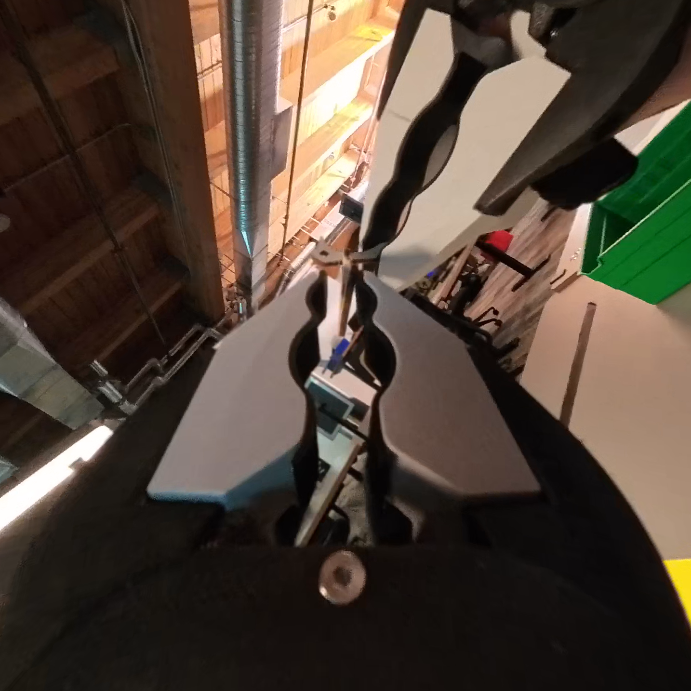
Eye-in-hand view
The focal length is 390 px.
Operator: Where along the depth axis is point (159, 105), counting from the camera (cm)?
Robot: 255.4 centimeters
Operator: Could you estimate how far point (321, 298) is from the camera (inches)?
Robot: 4.7 inches
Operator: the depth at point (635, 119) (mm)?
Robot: 114 millimeters
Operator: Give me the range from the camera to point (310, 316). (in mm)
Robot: 105 millimeters
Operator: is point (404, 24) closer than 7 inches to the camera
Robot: Yes
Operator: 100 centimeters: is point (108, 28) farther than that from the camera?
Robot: Yes
